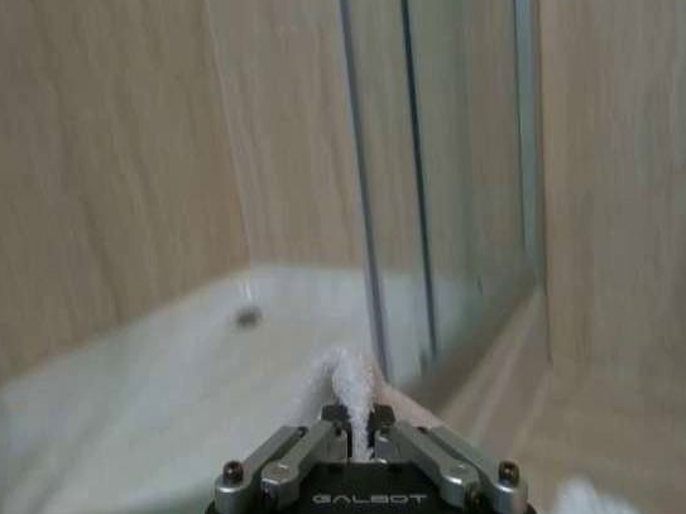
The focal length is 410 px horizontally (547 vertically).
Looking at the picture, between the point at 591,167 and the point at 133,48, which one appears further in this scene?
the point at 133,48

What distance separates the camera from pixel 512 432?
63.9 cm

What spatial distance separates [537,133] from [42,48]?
0.990 meters

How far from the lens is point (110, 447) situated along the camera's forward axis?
650 mm

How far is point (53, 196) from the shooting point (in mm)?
882

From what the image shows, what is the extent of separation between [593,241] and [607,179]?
77 mm

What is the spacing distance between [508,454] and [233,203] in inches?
35.27

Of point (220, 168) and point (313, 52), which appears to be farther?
point (220, 168)

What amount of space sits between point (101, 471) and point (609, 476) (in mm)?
726

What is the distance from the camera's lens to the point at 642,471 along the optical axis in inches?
21.57

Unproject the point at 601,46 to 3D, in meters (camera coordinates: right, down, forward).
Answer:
(0.384, -0.234, 0.627)

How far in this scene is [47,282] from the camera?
34.31 inches

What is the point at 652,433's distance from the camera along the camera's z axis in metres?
0.604

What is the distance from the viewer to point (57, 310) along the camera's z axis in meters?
0.886

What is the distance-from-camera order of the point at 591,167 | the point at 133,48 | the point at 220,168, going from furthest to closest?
the point at 220,168, the point at 133,48, the point at 591,167

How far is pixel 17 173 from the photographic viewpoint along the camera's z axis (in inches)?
32.70

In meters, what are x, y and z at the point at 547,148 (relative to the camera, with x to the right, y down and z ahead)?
(0.340, -0.135, 0.695)
